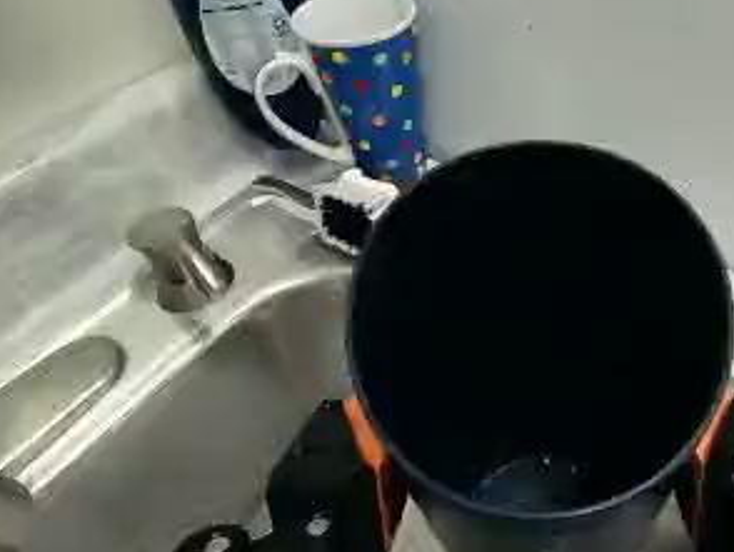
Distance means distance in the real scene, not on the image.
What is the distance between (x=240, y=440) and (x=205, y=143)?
24.4cm

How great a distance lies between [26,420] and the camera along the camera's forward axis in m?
0.435

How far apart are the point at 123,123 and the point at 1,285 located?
0.137m

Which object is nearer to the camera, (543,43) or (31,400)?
(543,43)

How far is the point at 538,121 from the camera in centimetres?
44.3

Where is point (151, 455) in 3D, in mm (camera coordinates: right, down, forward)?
(-136, 118, 450)

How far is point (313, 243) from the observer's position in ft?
1.648

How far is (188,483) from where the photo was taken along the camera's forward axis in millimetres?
477

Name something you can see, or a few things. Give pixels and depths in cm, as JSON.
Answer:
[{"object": "dotted blue mug", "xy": [375, 91], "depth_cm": 44.4}, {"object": "bottle", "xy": [230, 16], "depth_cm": 46.6}]

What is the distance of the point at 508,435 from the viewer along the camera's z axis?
22.6 centimetres

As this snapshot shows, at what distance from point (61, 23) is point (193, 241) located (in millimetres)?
171

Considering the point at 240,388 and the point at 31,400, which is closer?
the point at 31,400

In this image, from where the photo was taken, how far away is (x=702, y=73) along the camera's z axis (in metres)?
0.325

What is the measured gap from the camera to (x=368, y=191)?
1.483 feet

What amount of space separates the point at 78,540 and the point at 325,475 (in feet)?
1.192

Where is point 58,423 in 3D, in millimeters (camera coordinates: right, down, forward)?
(-181, 90, 431)

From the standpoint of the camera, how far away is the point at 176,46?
525mm

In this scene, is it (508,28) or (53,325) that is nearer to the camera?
(508,28)
